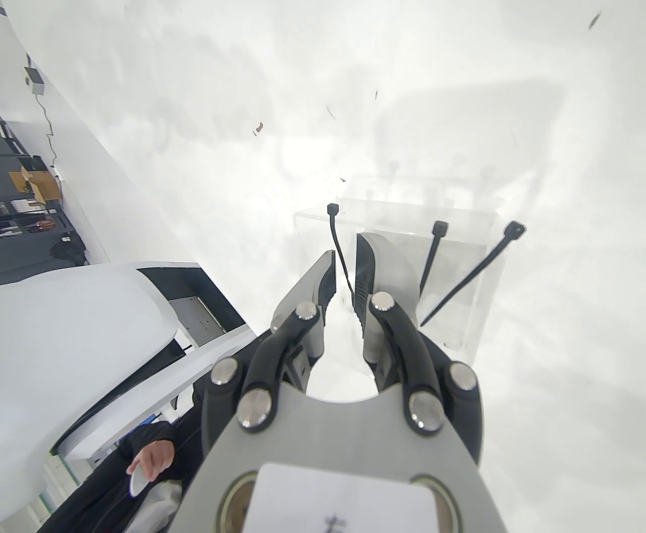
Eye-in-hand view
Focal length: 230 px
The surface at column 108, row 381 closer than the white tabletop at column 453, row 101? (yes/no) No
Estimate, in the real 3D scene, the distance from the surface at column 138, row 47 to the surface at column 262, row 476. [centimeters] 31.0
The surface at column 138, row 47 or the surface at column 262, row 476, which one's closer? surface at column 262, row 476
